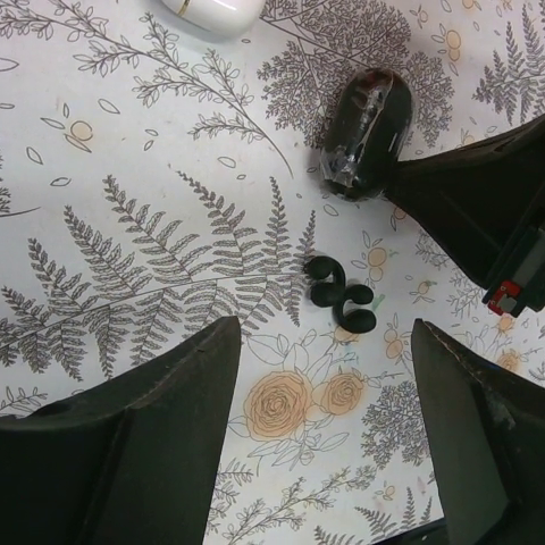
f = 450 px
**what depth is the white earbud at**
It's 17.3 centimetres away.

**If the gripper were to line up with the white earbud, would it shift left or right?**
Left, that's it.

